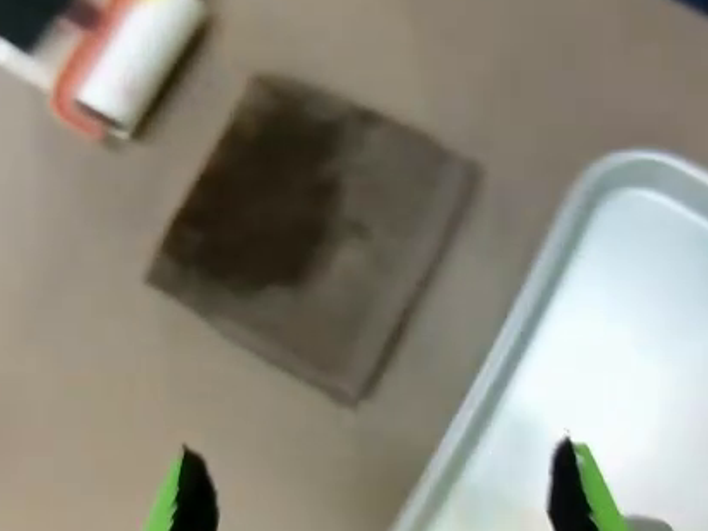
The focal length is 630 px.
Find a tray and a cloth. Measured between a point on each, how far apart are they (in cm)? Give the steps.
Tray: pixel (667, 366), depth ~ 32.7 cm
Cloth: pixel (313, 234), depth ~ 37.5 cm
Difference in the image plane ~ 21.7 cm
Depth difference = 37.5 - 32.7 = 4.8 cm
Distance = sqrt(difference in the image plane**2 + depth difference**2) = sqrt(21.7**2 + 4.8**2) = 22.2 cm
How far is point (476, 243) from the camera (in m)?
0.364
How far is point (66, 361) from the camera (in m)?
0.409
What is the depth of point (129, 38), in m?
0.378
